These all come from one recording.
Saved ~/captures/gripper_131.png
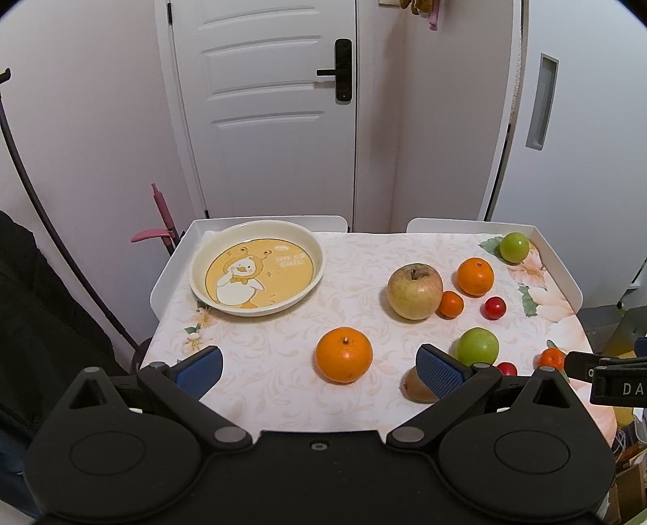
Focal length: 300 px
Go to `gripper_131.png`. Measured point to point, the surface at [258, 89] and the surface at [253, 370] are 1150 millimetres apart.
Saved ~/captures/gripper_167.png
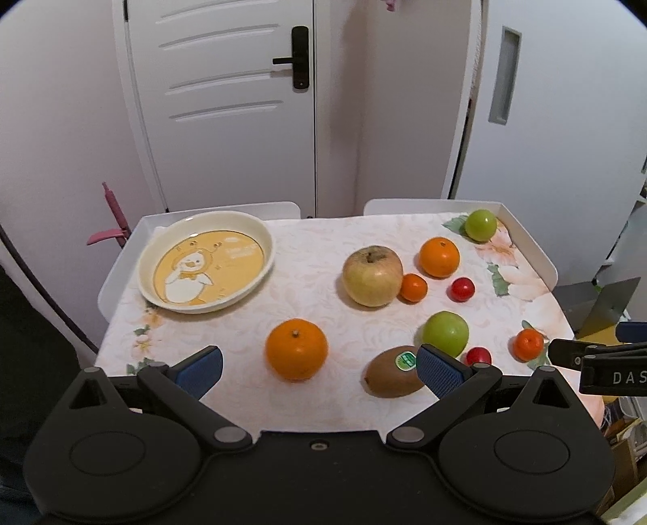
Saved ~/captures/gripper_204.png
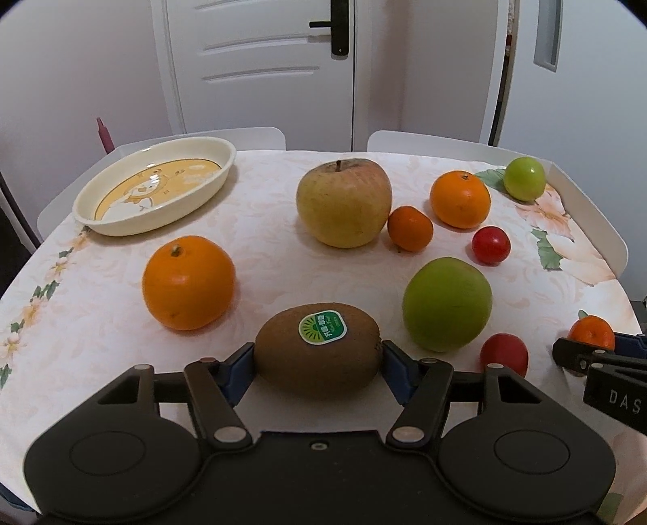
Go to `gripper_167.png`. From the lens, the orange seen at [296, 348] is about 266 millimetres away.
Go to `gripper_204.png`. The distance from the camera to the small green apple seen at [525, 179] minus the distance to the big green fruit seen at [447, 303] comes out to 124 millimetres.
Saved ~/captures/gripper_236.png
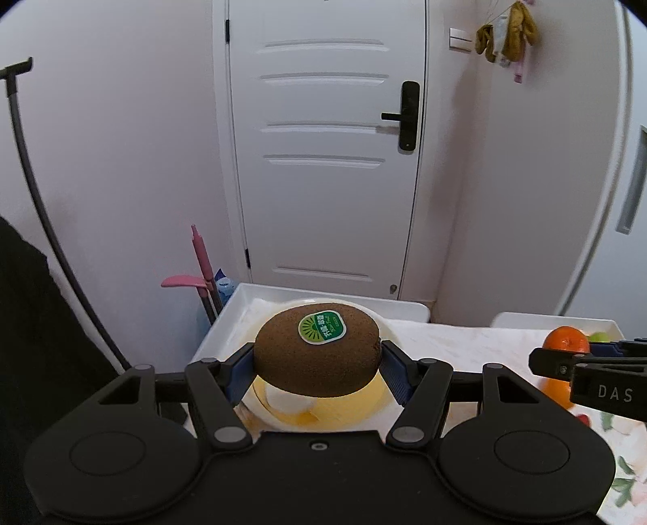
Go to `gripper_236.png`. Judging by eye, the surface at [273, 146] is 1122 millimetres from the camera.
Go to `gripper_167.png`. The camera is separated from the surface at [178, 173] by 1224 millimetres.
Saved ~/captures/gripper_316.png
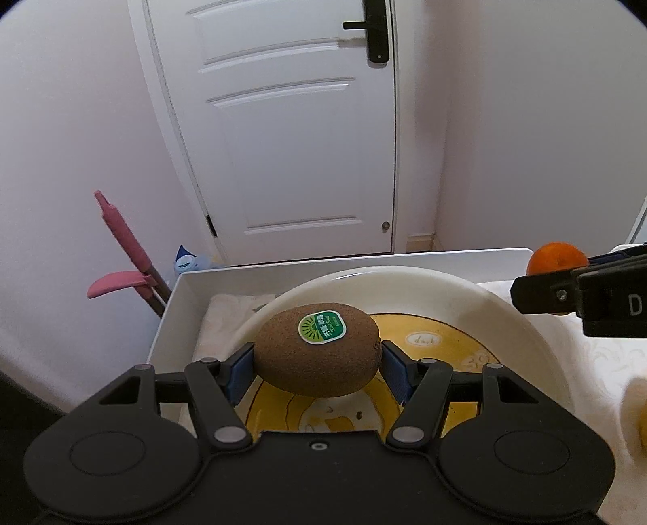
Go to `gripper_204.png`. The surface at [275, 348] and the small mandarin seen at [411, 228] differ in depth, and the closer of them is the surface at [275, 348].
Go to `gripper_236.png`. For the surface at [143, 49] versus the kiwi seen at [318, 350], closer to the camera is the kiwi seen at [318, 350].
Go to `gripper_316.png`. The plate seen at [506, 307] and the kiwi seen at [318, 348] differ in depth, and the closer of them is the kiwi.
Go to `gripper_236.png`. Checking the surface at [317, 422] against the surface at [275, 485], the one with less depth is the surface at [275, 485].
